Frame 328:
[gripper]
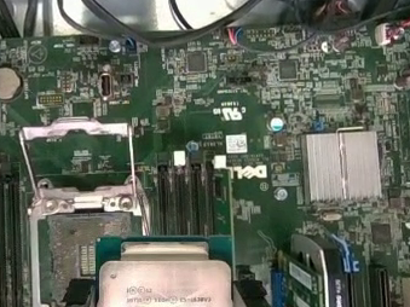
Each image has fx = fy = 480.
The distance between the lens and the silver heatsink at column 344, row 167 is 31 cm.
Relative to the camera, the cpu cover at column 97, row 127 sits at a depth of 29 cm.
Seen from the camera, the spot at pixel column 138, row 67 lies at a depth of 30 cm.
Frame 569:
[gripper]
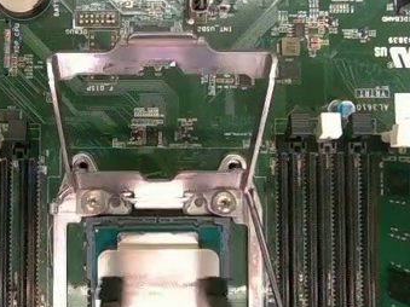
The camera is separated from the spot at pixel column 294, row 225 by 18 cm.
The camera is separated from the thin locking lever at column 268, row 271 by 18 cm.
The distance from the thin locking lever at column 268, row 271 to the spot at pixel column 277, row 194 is 3 cm.
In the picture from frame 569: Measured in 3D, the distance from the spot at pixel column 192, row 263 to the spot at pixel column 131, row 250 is 2 cm.
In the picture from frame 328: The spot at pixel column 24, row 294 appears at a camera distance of 29 cm.
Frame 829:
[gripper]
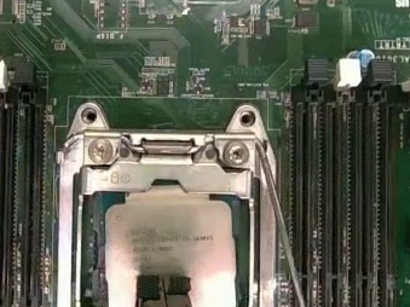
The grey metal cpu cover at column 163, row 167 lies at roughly 16 cm from the camera.
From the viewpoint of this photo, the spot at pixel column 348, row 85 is 16 cm away.
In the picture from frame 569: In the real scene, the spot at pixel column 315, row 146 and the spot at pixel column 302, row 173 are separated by 1 cm, point to point.
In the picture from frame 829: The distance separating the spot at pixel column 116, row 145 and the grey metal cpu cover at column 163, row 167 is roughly 2 cm.
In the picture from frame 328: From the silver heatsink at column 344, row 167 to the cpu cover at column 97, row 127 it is 15 cm.
